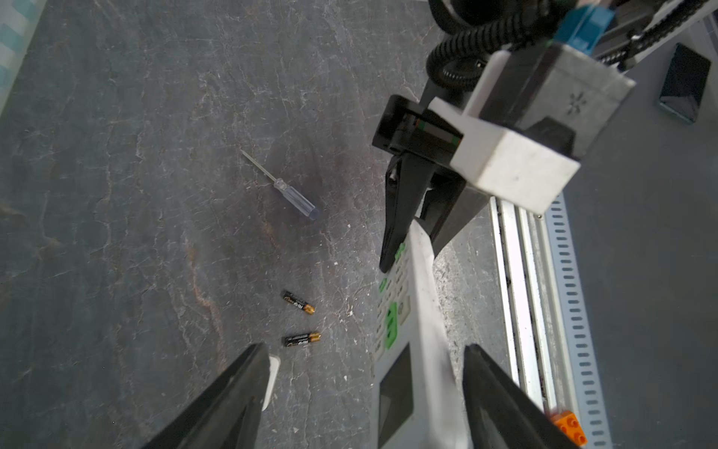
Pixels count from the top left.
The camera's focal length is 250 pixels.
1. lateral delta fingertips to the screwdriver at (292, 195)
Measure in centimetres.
9.8 left
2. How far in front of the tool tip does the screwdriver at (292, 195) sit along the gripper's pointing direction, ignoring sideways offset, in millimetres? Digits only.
277
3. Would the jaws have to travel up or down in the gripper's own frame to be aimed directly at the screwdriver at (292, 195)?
down
